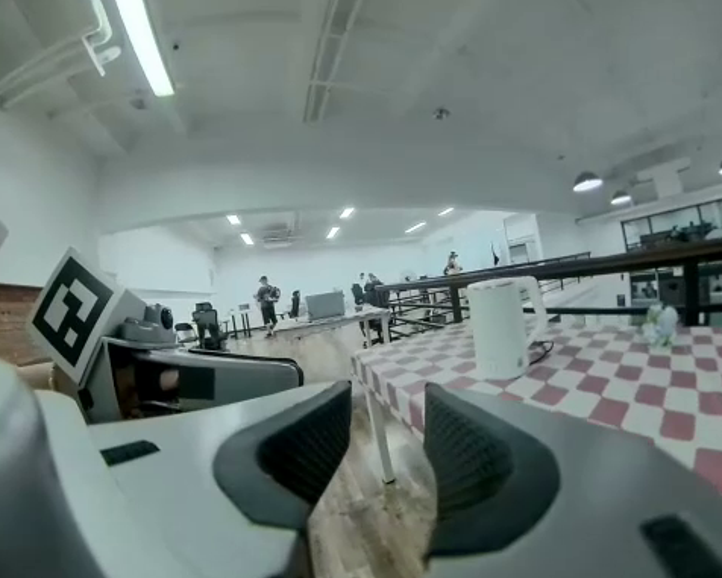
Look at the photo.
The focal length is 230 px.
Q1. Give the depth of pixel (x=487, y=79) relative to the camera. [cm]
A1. roughly 197.9 cm

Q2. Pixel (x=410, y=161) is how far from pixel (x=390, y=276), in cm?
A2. roughly 328.0 cm

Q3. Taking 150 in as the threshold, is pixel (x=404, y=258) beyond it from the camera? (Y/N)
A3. Y

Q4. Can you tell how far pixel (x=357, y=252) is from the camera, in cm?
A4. roughly 608.8 cm

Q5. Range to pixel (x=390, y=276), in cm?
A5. roughly 591.3 cm

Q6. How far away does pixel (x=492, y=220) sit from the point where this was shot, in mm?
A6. roughly 5070 mm

